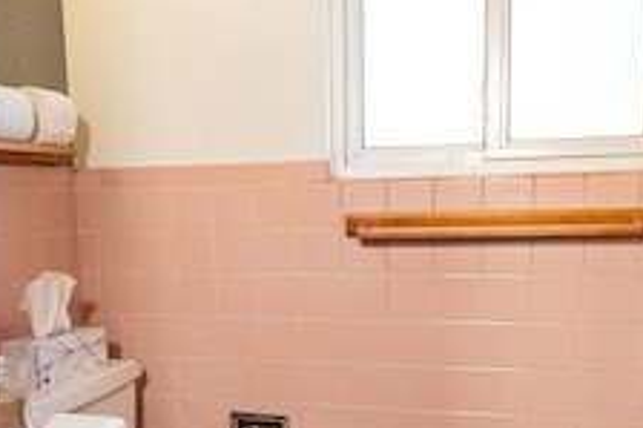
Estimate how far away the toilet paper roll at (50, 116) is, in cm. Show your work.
Opposite edges: (51, 89), (51, 147)
True size ≈ 13.5 cm
Size in the image = 147 - 89 = 58 px
Focal length ≈ 730 px
Distance = focal length · true size / size in the image = 730 · 13.5 / 58 = 169.9 cm
